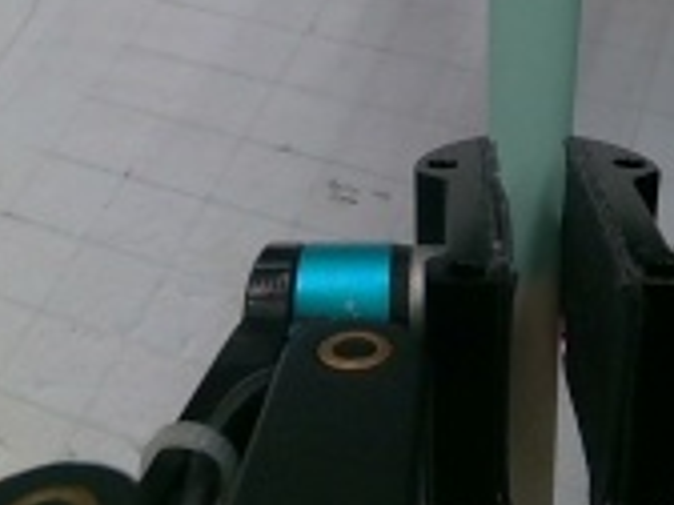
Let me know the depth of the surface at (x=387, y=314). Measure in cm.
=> approx. 7.8 cm
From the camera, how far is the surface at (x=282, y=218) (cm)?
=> approx. 21.3 cm
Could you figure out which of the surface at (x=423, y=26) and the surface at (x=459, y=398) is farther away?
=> the surface at (x=423, y=26)
